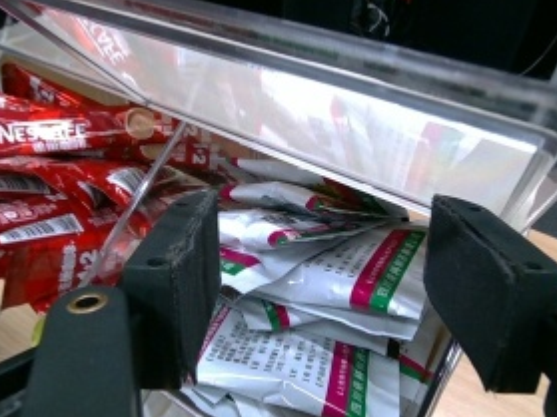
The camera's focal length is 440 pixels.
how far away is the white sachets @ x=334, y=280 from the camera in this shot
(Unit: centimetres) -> 16 cm.
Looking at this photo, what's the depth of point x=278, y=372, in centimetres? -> 15 cm.
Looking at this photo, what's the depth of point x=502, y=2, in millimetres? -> 1393 mm.
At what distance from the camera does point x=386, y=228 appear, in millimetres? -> 193 mm.
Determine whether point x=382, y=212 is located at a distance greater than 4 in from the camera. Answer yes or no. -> Yes.
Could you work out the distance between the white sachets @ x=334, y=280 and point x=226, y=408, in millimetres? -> 57 mm.
